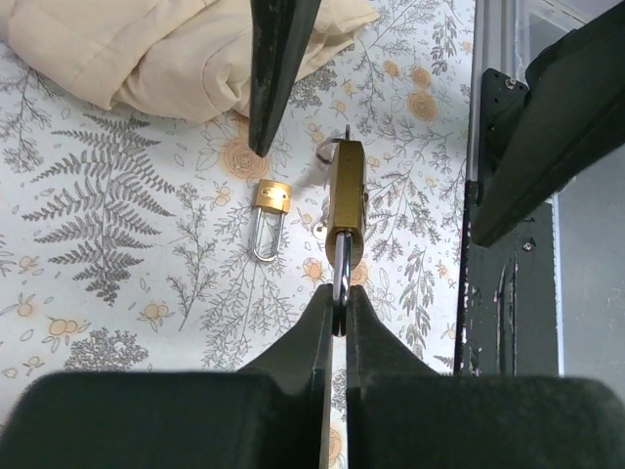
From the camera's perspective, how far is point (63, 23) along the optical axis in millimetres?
333

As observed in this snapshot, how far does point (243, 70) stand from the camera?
1.076ft

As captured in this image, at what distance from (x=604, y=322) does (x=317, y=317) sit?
49.0 cm

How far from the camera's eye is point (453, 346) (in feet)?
1.29

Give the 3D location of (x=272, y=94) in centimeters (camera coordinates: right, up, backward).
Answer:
(-1.1, 4.0, -12.1)

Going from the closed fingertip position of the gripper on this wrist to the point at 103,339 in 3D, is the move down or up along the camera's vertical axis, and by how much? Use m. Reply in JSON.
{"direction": "down", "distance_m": 0.055}

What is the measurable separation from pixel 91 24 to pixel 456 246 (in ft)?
1.23

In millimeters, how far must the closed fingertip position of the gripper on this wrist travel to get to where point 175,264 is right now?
227

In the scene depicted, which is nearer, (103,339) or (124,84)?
(103,339)

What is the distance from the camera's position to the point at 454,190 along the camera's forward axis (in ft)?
1.49

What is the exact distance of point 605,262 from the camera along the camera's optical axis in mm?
487

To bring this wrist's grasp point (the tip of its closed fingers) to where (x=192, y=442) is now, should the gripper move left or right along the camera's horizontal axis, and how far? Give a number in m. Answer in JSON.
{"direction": "left", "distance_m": 0.019}

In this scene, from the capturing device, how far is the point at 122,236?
13.27 inches

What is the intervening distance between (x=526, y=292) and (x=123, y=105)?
433 millimetres

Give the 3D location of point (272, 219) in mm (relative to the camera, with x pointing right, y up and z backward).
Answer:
(-34, 13, -379)

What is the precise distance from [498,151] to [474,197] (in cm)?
7.0

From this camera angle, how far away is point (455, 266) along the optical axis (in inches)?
16.59

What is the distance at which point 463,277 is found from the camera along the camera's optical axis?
0.42 metres

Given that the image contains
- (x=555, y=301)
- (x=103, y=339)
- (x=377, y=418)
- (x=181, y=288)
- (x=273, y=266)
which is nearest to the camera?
(x=377, y=418)

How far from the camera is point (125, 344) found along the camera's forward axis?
12.37 inches

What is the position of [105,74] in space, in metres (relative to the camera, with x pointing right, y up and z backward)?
(-0.155, 0.121, -0.331)

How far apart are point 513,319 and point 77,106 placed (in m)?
0.45

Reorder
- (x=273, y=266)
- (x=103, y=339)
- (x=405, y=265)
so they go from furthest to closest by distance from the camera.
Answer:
(x=405, y=265), (x=273, y=266), (x=103, y=339)

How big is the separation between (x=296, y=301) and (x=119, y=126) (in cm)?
20.8

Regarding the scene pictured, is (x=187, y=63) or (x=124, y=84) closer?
(x=187, y=63)

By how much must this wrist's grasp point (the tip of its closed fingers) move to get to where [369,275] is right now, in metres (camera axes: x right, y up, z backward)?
(0.043, -0.018, -0.241)

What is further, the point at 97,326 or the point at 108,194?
the point at 108,194
